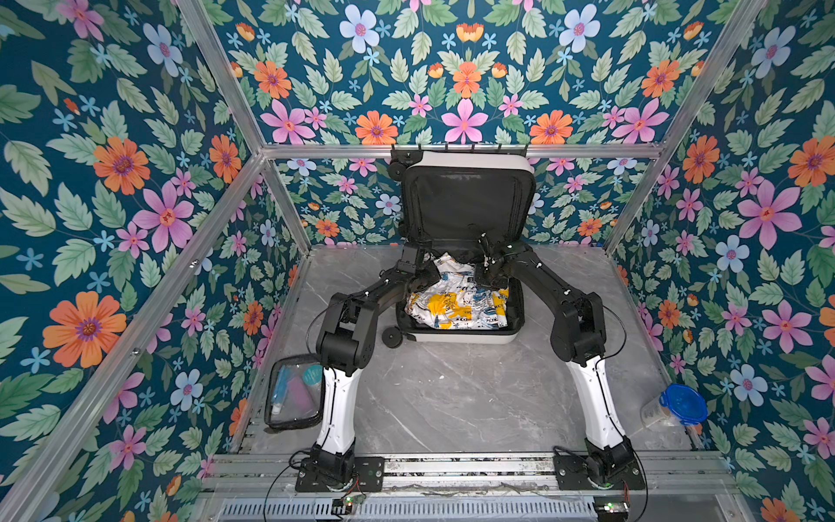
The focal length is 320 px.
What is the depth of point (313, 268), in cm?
117.5
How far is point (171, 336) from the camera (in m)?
0.67
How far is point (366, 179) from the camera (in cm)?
103.5
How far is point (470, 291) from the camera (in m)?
0.99
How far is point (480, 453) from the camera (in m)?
0.78
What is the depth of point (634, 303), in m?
1.12
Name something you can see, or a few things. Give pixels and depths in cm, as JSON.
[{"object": "aluminium mounting rail", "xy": [226, 477], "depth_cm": 76.3}, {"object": "aluminium frame cage", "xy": [144, 322], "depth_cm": 56.8}]
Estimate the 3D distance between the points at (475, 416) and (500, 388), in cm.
10.7
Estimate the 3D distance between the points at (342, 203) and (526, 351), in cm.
77.8
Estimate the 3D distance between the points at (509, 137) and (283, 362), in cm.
91.5
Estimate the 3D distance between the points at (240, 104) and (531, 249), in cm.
83.6
